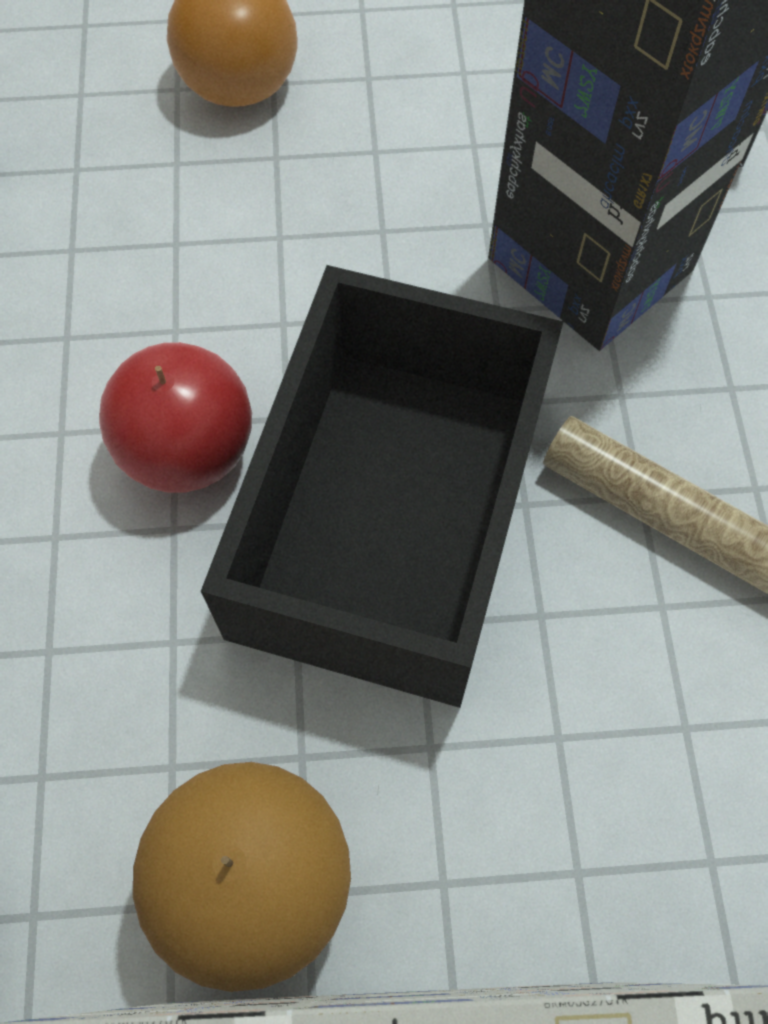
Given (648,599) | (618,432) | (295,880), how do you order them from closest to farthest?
(295,880) → (648,599) → (618,432)

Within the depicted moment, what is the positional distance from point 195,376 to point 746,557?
0.239 m

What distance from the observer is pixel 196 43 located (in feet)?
1.686

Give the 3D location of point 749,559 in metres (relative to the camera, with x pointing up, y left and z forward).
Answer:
(-0.020, -0.151, 0.431)

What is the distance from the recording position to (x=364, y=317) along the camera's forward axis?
45.9cm

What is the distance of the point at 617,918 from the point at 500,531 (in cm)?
15.3

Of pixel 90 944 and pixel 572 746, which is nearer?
pixel 90 944

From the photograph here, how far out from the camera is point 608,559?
1.493ft

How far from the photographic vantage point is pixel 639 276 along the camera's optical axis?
1.506ft

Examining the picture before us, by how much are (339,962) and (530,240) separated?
31.8cm

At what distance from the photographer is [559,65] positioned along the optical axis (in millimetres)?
391

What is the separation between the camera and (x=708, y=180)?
17.08 inches

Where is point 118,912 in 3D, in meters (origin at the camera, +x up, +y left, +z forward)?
(-0.152, 0.101, 0.397)

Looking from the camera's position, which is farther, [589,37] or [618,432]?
[618,432]

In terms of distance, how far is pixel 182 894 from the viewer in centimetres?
33.6

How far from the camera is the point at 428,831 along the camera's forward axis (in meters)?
0.409

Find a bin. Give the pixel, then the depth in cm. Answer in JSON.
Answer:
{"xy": [384, 485], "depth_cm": 46.6}

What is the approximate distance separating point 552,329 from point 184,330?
0.596 ft
